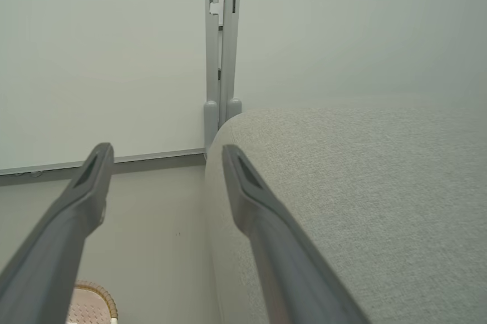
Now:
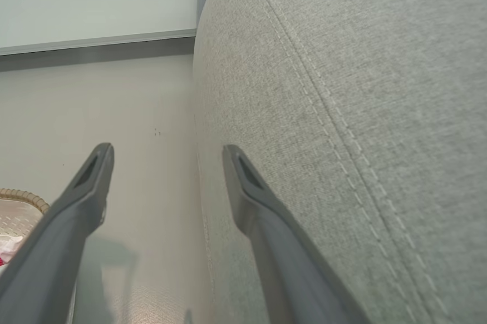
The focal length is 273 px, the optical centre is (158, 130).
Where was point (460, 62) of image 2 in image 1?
[322, 208]
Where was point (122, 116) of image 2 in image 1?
[148, 219]
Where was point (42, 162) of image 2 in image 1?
[85, 260]
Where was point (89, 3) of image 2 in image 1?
[124, 132]
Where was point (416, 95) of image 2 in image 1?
[303, 224]
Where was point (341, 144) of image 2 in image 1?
hidden
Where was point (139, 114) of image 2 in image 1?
[163, 218]
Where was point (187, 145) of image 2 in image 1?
[203, 245]
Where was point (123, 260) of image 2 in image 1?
out of view
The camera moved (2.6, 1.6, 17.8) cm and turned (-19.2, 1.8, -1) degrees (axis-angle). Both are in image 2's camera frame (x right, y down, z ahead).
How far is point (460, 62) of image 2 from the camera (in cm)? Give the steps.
Match in image 1: (322, 208)
Lens distortion: too large to triangulate
Estimated depth: about 11.1 cm
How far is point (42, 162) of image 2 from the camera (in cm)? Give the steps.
Match in image 1: (85, 260)
Lens distortion: small
With the camera's turn undone = (85, 260) rotated by (19.2, -1.8, 1) degrees = (82, 159)
Disparity in x = 82 - 42 = 40 px
Pixels from centre = 82 - 158 = -76 px
Depth = (focal length * move right - pixels from centre * move ahead) / disparity = (273 * 2.6 - (-76) * 17.8) / 40 = (709.8 - (-1352.8)) / 40 = 2062.6 / 40 = 51.6 cm
